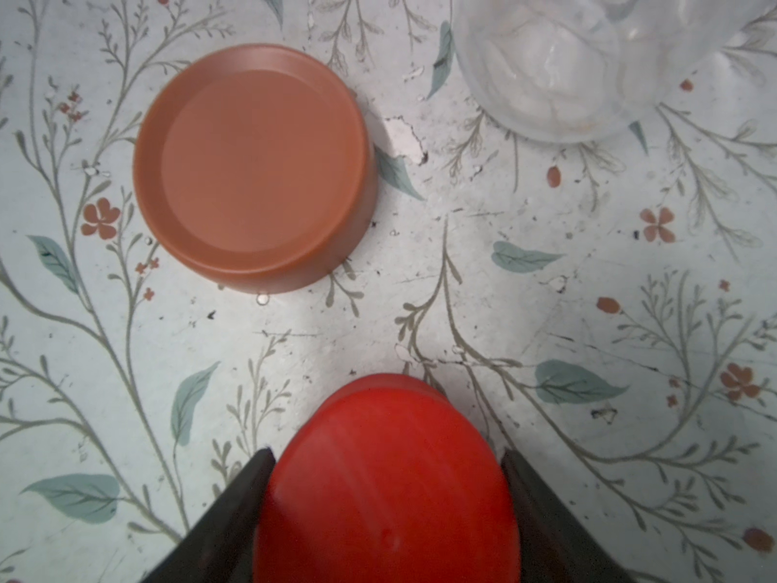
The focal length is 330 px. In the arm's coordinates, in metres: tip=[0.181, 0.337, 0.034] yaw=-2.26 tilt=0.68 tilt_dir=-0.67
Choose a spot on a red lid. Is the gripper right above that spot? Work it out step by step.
Red lid: at (385, 484)
Spot straight below the gripper: (390, 471)
Error right in the picture ≈ -0.001 m
Error up in the picture ≈ 0.002 m
Picture right, in the arm's axes = (cos(yaw), sin(yaw)) = (cos(-2.26), sin(-2.26)) = (-0.636, -0.772)
Picture up, in the arm's axes = (-sin(yaw), cos(yaw)) = (0.772, -0.636)
Move = error right · picture right + error up · picture up = -0.001 · (-0.636, -0.772) + 0.002 · (0.772, -0.636) = (0.002, -0.001) m
Target = tip + move = (0.181, 0.337) + (0.002, -0.001) = (0.183, 0.336) m
Distance to move = √(0.002² + (-0.001)²) = 0.002 m
Lined up (within 0.02 m)? 0.002 < 0.02, so yes
